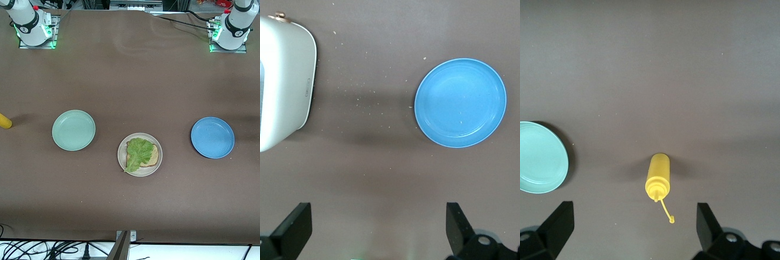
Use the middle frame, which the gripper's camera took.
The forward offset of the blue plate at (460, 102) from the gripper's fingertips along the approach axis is 35.3 cm.
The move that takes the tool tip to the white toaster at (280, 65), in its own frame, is 16.3 cm to the left, 13.0 cm up and 19.3 cm forward.
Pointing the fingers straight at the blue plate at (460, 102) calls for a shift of 15.7 cm to the right and 7.3 cm up.
